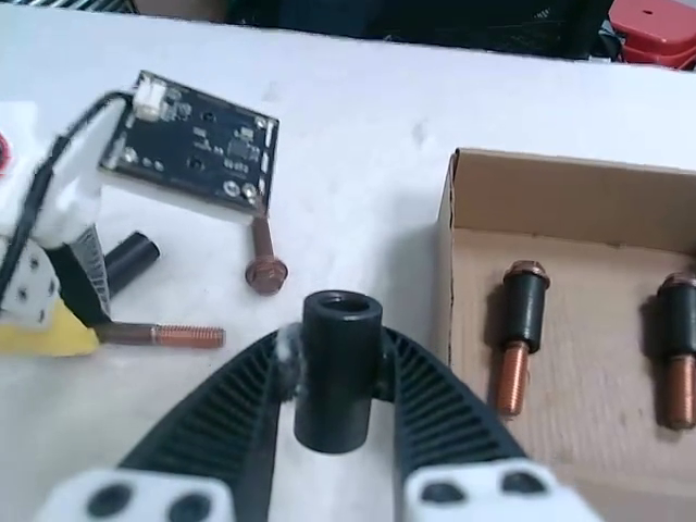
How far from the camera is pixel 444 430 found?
9.1cm

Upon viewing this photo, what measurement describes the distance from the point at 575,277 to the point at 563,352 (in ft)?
0.152

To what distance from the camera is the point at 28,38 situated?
0.428 metres

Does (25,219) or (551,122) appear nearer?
(25,219)

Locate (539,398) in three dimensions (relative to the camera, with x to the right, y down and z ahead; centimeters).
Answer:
(7.6, 5.7, 20.5)

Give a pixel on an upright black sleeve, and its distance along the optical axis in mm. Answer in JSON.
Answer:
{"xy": [338, 383], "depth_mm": 119}

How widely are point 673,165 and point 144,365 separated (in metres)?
0.340

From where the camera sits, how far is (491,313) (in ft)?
0.758

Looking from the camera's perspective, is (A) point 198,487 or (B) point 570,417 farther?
(B) point 570,417

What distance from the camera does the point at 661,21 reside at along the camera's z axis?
1009mm

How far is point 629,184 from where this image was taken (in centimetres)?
22.5

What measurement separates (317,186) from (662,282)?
0.638 ft

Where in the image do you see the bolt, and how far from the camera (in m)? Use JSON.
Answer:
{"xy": [261, 264], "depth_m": 0.238}

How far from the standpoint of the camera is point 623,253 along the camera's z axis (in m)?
0.256

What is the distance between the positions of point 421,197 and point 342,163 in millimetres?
59

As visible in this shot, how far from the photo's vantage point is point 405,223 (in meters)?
0.284

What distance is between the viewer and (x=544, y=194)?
0.239m

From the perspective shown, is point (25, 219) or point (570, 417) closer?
point (25, 219)

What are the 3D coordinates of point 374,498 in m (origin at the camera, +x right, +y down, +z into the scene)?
(0.007, 0.089, 0.186)
